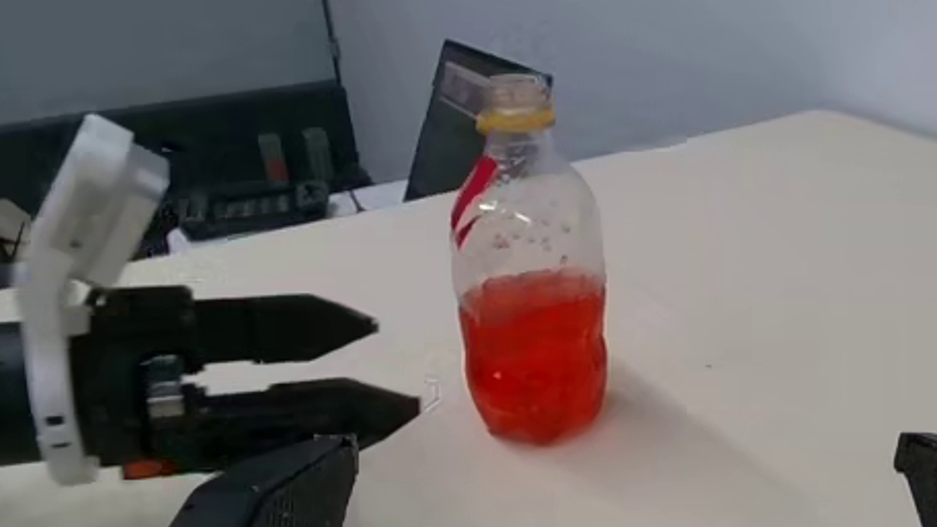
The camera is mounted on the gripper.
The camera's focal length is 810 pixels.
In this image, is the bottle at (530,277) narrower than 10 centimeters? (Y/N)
Y
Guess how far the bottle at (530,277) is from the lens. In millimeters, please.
347 millimeters
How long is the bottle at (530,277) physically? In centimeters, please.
16.7 centimeters
